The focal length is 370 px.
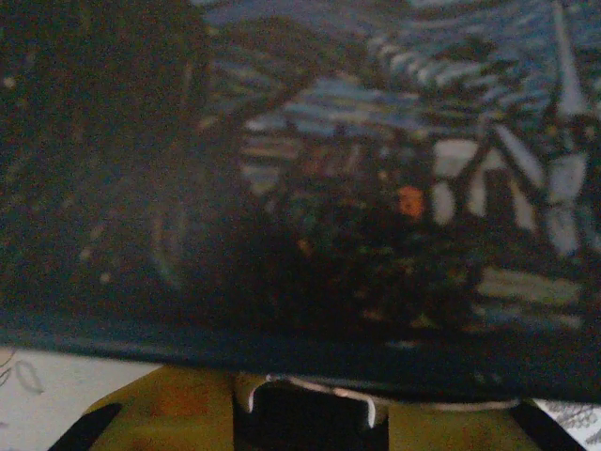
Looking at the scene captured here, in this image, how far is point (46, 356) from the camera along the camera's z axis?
97 mm

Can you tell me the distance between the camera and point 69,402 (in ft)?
0.31

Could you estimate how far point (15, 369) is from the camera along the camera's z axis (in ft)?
0.31

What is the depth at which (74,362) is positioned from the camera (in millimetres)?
97

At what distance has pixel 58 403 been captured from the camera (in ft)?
0.31

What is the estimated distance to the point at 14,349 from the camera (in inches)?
3.84

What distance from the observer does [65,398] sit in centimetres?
9.4

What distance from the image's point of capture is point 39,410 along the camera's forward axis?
0.09m
